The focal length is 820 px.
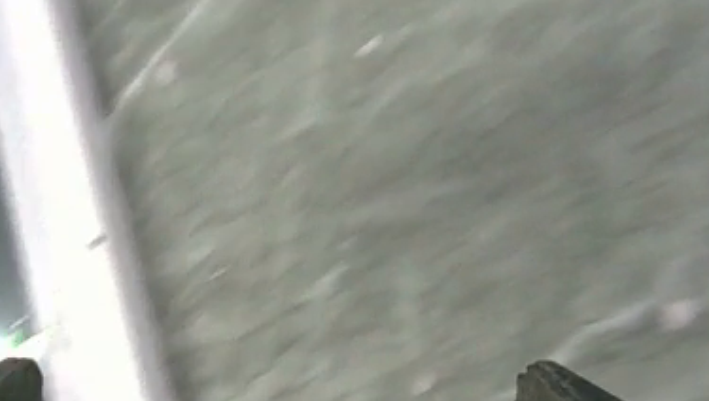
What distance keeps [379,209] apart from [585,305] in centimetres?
7.2

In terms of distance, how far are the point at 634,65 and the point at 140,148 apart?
0.172 m

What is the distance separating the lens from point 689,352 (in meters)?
0.241

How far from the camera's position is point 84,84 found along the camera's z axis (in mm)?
312

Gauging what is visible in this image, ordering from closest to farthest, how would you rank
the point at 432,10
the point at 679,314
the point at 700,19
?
1. the point at 679,314
2. the point at 700,19
3. the point at 432,10

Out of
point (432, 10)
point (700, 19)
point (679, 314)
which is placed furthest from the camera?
point (432, 10)

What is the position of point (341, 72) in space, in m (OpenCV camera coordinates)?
(-0.005, -0.044, 0.292)

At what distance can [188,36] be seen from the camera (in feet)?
1.019

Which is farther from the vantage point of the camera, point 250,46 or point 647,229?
point 250,46

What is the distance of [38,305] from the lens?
28.9cm

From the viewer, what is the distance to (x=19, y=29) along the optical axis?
0.320 metres

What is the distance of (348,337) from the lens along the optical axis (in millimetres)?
264

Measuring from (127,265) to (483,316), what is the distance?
0.411ft

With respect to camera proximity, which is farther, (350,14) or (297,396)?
(350,14)

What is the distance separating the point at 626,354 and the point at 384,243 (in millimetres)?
82

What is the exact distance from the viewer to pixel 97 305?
281 millimetres

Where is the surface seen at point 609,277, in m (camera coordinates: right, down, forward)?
(0.077, 0.024, 0.252)

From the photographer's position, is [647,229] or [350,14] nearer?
[647,229]

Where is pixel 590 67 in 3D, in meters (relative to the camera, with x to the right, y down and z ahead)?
(0.075, -0.042, 0.273)

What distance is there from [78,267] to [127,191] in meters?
0.033

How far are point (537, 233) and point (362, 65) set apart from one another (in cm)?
8.5

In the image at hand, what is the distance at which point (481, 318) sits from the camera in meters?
0.257

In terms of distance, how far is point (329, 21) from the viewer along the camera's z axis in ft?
0.981
